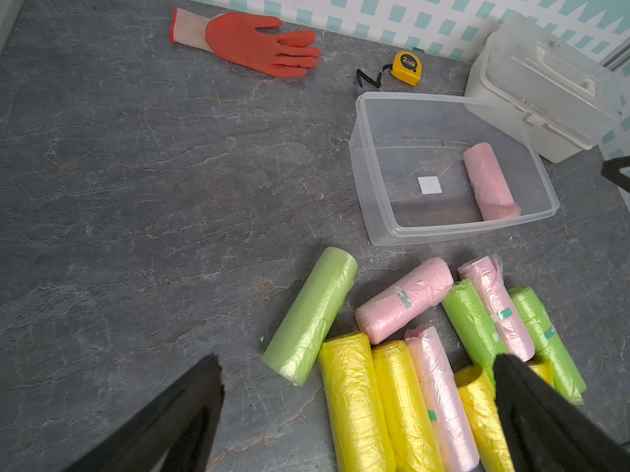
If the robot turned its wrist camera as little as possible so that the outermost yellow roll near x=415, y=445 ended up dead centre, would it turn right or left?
right
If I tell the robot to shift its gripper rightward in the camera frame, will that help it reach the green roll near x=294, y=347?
no
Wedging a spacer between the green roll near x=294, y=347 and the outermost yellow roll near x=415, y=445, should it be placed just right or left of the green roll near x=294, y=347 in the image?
right
